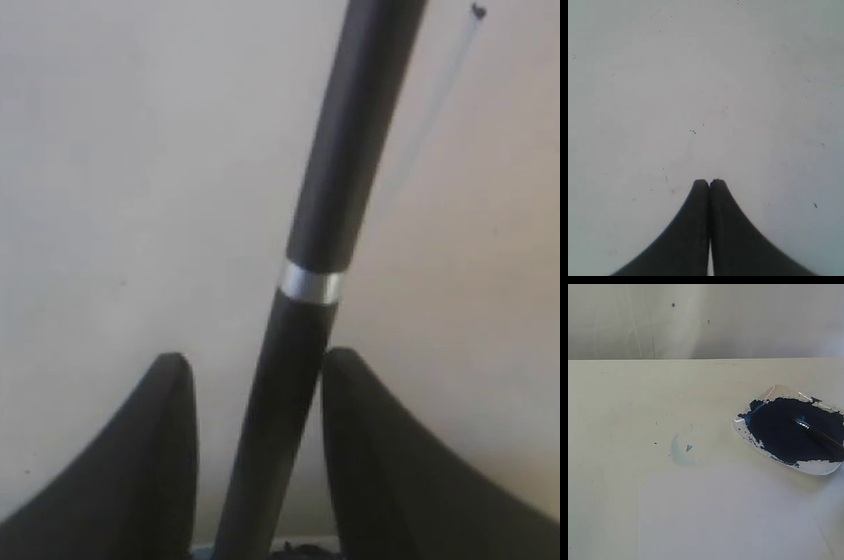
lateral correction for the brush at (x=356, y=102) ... right
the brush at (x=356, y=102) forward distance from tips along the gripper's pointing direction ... 0.020 meters
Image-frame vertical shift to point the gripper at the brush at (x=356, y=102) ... up
